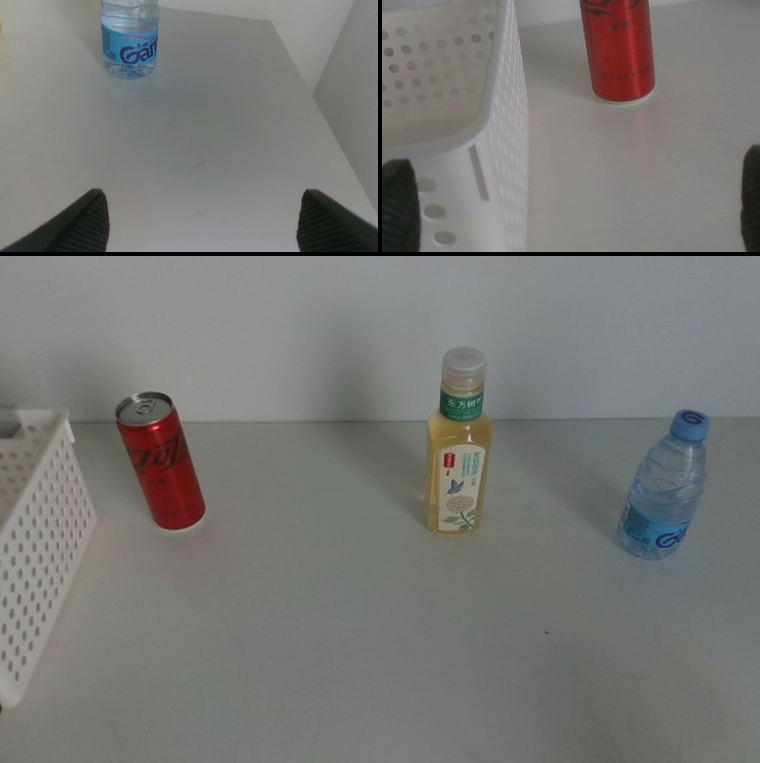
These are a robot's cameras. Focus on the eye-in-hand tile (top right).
**you're the gripper. is the red can at (612, 11) less than 600 mm from your fingertips?**
yes

